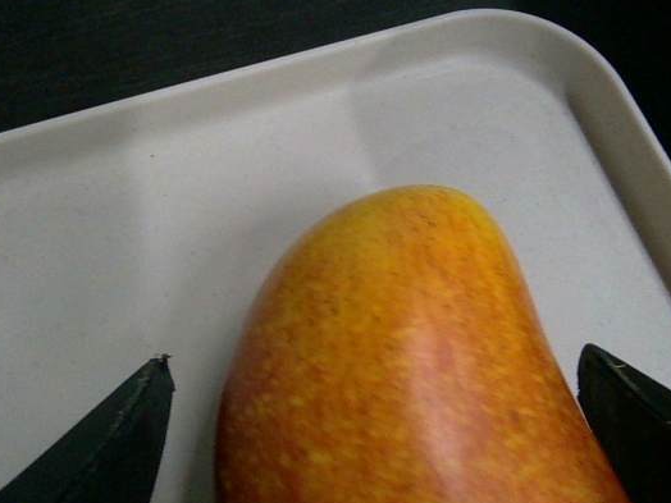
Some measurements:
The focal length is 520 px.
Operator: Are the camera and pixel [405, 140] separated by more than 9 inches?
a) Yes
b) No
Robot: b) No
Operator: Relative to the camera, is pixel [533, 118] farther off than pixel [288, 329]?
a) Yes
b) No
Robot: a) Yes
Operator: Which of pixel [292, 421] and pixel [115, 246] is at the front, depth-wise?
a) pixel [115, 246]
b) pixel [292, 421]
Robot: b) pixel [292, 421]
Operator: Give an estimate of the distance between pixel [292, 421] and pixel [405, 140].
a) 3.3 inches
b) 2.2 inches
c) 4.9 inches
Robot: a) 3.3 inches
Operator: Find the depth of pixel [553, 17].
a) 5.7 inches
b) 12.4 inches
c) 27.1 inches
Robot: a) 5.7 inches
Operator: How far apart are pixel [553, 17] and pixel [288, 329] in real space, point to point?
a) 4.9 inches
b) 3.3 inches
Robot: a) 4.9 inches
